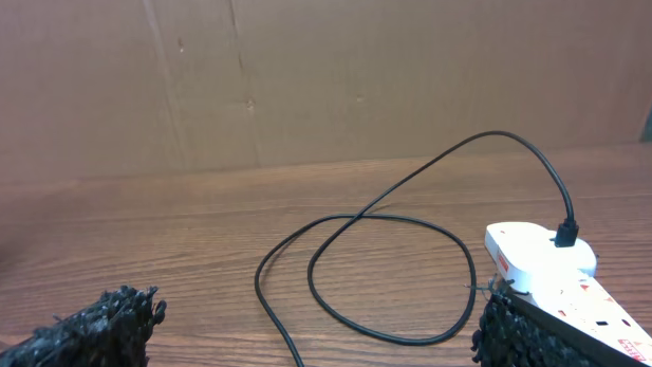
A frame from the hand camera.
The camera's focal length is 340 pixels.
Q: The plug at column 565, row 235 is it farther from camera than the surface at column 634, row 11?
A: no
Q: The cardboard wall at column 301, row 77 is it farther from camera than the socket at column 535, row 260?
A: yes
Q: The surface at column 421, row 79 is it farther from camera than the surface at column 99, row 264?
A: yes
Q: The surface at column 469, row 139 is it farther from camera than the surface at column 645, row 195?
A: yes
